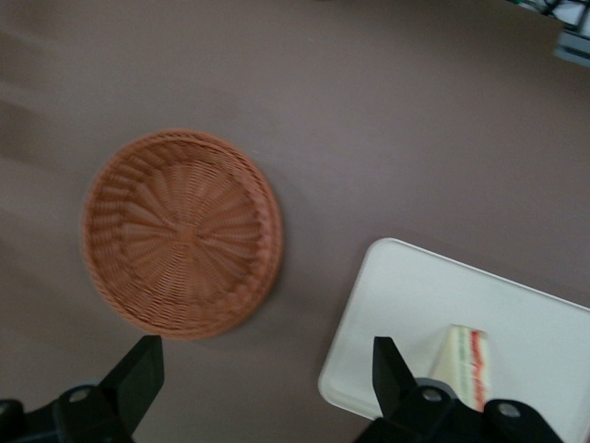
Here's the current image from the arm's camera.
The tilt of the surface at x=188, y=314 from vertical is 41°.
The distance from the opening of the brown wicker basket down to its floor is 4 centimeters.
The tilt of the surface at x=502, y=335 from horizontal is 1°.
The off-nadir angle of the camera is 6°.
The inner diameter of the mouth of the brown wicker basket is 27 centimeters.
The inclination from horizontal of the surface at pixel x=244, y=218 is 2°.
